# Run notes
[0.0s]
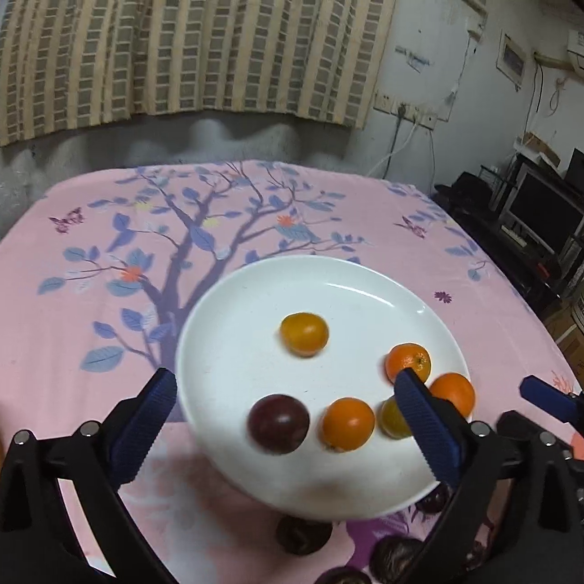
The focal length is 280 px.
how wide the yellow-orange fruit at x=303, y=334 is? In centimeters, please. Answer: Side to side, the width of the yellow-orange fruit at x=303, y=334 is about 4 centimeters.
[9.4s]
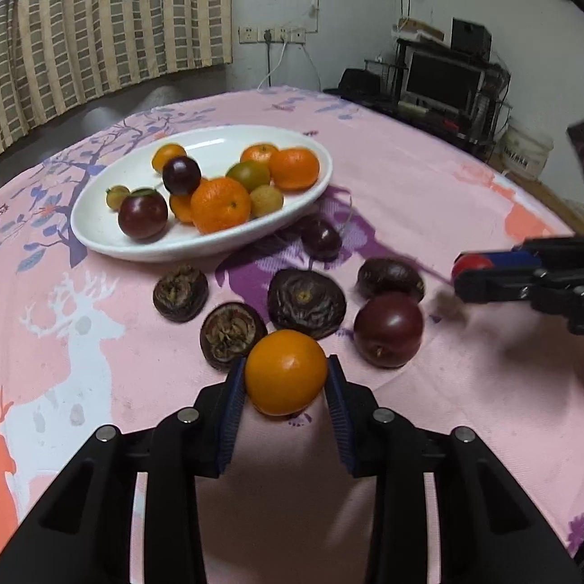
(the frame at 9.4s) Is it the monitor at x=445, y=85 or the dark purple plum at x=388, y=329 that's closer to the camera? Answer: Out of the monitor at x=445, y=85 and the dark purple plum at x=388, y=329, closest to the camera is the dark purple plum.
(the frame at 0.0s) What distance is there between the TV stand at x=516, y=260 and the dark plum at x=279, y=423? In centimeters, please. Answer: The TV stand at x=516, y=260 and the dark plum at x=279, y=423 sit about 110 centimeters from each other.
